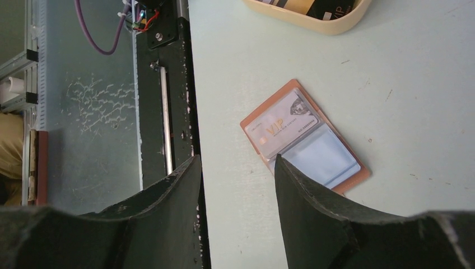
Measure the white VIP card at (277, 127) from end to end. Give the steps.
Real size ≈ 9.2 cm
Edges: (254, 144), (308, 105)
Apparent size = √((308 - 254)² + (144 - 105)²) = 67 px
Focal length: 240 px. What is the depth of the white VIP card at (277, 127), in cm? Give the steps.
Distance from the camera = focal length × real size / apparent size = 240 × 9.2 / 67 = 33.0 cm
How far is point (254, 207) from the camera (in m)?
0.350
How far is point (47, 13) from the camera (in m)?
0.666
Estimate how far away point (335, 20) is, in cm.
28.1
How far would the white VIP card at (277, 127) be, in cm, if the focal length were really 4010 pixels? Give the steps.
Distance from the camera = focal length × real size / apparent size = 4010 × 9.2 / 67 = 550.6 cm
